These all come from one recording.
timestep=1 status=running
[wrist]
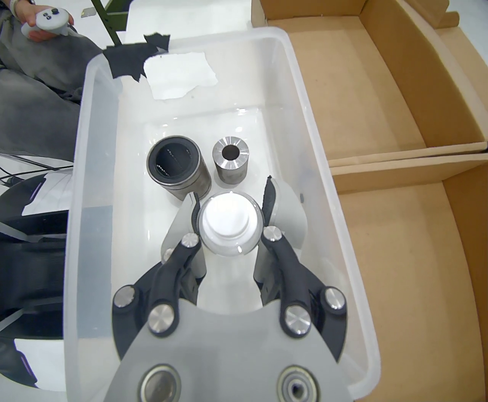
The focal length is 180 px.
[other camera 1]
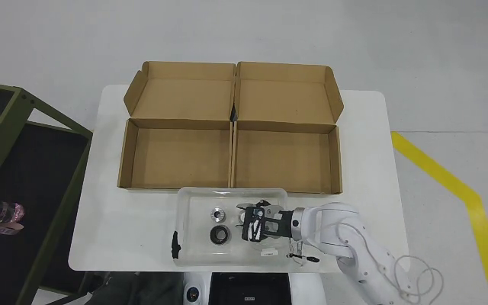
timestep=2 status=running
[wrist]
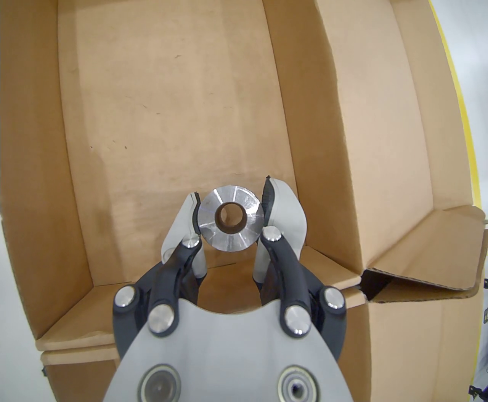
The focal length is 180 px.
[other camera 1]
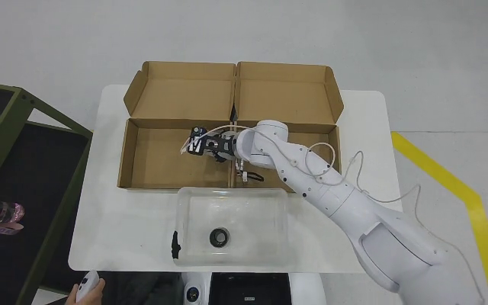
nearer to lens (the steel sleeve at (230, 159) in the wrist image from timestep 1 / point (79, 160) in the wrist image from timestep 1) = point (79, 160) in the wrist image from timestep 1
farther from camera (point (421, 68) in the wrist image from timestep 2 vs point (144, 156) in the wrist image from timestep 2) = point (421, 68) in the wrist image from timestep 2
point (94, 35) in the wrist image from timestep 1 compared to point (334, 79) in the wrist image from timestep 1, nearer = point (334, 79) in the wrist image from timestep 1
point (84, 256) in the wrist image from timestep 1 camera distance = 13 centimeters
